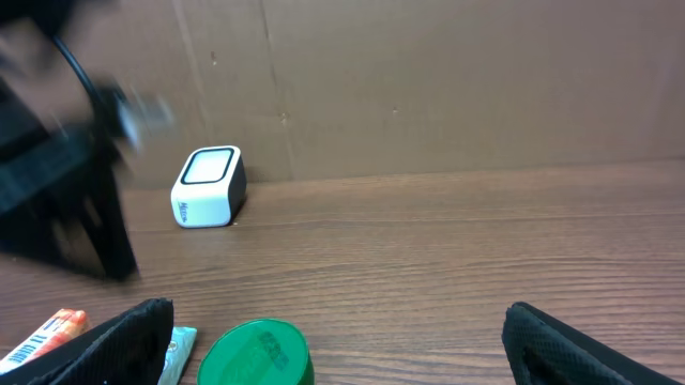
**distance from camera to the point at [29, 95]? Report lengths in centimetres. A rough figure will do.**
I'd say 65 centimetres.

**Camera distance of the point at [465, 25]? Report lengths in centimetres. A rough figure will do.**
Roughly 51 centimetres from the viewpoint.

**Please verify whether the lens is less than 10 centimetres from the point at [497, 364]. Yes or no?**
no

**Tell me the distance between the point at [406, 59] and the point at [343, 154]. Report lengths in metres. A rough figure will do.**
0.19 metres or so.

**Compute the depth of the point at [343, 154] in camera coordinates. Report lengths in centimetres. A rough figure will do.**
It's 62 centimetres away.

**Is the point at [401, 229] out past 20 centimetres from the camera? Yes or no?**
yes

